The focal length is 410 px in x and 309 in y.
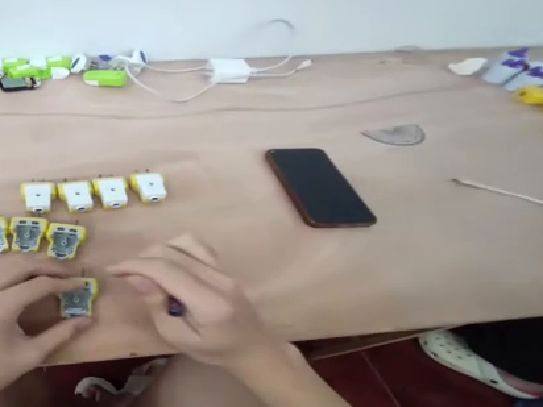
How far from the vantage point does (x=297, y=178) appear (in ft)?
1.849

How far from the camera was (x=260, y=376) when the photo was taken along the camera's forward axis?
1.064 feet

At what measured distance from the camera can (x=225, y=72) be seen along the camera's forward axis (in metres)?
0.702

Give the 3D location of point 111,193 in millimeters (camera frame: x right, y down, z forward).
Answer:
(-161, -15, 432)

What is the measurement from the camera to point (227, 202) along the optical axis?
19.46 inches

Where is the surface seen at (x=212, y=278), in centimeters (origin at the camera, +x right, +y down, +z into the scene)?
(-3.8, 6.9, 30.0)

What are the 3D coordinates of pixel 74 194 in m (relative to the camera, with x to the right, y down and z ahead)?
(-0.196, -0.012, 0.409)

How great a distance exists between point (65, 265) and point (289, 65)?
61.1cm

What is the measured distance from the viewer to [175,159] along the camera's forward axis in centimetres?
51.6

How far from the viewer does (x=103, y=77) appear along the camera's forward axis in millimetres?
600

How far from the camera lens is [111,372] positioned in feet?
3.163

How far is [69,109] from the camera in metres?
0.529

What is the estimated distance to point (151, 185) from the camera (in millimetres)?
459

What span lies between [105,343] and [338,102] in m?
0.583
